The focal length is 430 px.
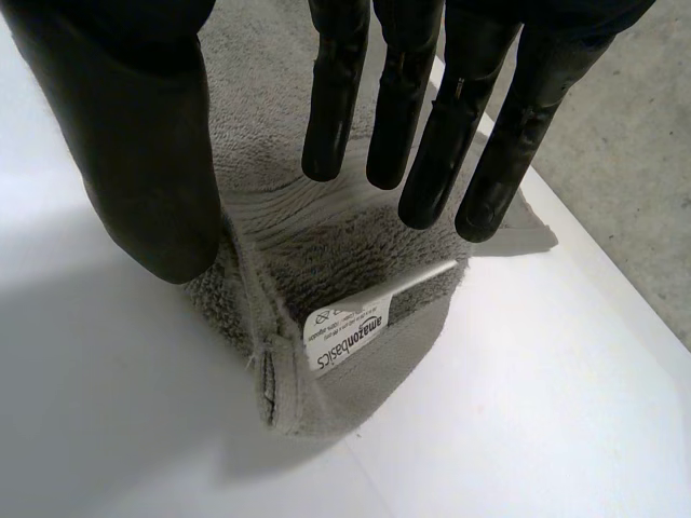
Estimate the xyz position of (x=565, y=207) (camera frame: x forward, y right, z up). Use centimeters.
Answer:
(56.6, 29.9, 6.4)

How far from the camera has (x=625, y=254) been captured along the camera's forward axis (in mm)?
546

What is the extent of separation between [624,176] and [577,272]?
0.197m

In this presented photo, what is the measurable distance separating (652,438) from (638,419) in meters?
0.015

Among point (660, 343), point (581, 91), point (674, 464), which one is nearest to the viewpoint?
point (674, 464)

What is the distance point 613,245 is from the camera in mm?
551

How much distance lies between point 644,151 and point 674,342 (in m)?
0.229

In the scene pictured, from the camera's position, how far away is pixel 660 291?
53.4cm

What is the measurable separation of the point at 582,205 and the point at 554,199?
0.129ft

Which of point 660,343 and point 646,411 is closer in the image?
point 646,411

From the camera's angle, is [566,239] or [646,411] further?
[566,239]

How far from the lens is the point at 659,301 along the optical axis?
0.537m

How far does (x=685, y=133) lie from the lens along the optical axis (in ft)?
1.590

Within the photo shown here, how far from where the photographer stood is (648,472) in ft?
0.843

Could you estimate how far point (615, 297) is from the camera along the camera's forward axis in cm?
44.8

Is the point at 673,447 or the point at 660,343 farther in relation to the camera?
the point at 660,343

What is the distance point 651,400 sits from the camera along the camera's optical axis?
1.059 feet

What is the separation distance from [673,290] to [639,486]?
0.385m

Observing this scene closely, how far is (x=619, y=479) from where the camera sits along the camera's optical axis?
0.758ft

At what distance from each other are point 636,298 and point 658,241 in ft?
0.263

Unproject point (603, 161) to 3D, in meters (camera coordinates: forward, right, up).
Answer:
(0.536, 0.332, 0.120)

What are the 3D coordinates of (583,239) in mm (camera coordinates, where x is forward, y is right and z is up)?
(530, 303, 21)

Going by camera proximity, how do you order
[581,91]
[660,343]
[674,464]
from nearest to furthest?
1. [674,464]
2. [660,343]
3. [581,91]
